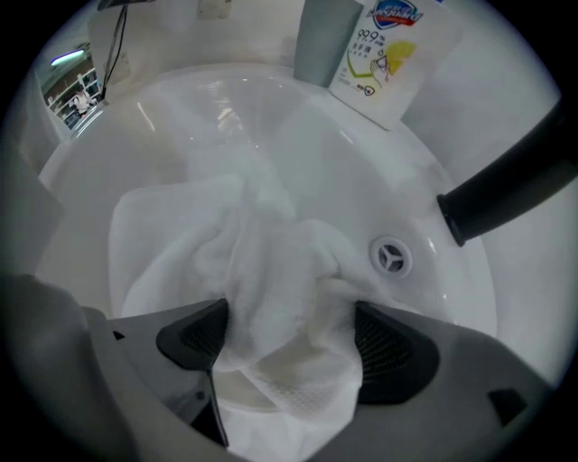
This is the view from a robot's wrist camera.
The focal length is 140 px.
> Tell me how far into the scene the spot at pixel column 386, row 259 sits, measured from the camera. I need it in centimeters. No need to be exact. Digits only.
7
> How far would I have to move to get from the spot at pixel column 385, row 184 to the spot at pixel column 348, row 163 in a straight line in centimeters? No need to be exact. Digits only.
3
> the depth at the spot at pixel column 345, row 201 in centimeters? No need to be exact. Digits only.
9
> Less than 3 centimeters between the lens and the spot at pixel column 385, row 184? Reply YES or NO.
NO
